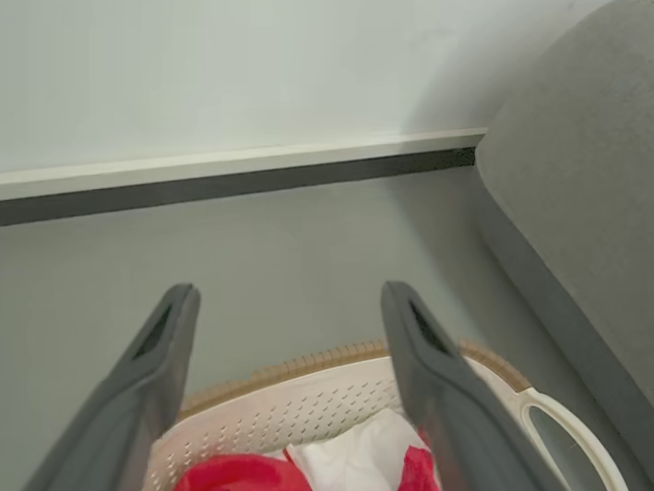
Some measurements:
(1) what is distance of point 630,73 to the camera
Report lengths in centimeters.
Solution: 40.1 cm
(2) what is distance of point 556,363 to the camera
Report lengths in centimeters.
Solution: 54.1 cm
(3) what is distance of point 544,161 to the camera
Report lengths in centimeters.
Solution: 47.5 cm
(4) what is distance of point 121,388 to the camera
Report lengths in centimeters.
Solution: 7.2 cm
